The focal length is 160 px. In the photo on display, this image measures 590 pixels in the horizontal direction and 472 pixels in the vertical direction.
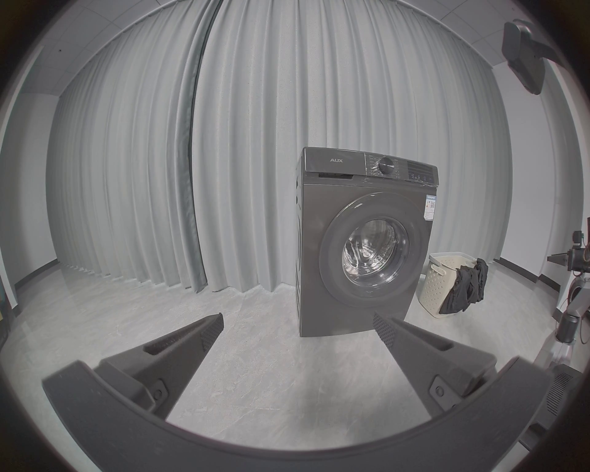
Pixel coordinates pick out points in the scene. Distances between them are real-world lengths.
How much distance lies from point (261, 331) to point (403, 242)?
81.4cm

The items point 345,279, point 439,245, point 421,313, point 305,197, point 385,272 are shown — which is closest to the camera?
point 305,197

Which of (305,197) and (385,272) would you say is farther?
(385,272)

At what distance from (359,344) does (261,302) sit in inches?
25.65

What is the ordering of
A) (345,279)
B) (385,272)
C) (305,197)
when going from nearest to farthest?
(305,197) < (345,279) < (385,272)

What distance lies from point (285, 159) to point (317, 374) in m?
1.13

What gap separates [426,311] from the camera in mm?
807

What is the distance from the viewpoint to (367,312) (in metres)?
0.68

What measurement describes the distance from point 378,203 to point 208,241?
3.210 feet

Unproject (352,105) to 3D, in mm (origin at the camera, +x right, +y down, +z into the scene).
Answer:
(384, -860, 834)

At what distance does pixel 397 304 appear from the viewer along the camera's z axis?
2.247 feet

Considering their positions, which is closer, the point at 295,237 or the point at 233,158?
the point at 233,158

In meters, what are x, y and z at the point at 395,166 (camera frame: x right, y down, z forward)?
(0.376, -0.260, 0.506)

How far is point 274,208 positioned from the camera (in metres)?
1.00

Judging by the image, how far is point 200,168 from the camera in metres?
0.83

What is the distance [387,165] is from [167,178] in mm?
1192

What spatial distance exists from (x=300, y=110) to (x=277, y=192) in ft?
1.75

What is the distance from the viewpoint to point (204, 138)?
2.655ft

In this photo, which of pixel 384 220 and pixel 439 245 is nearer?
pixel 384 220

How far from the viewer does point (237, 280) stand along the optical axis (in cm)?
107.3

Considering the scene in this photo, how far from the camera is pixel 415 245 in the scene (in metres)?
0.56

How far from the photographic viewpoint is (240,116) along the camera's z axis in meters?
0.81

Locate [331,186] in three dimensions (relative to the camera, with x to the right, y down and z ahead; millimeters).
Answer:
(124, -166, 523)
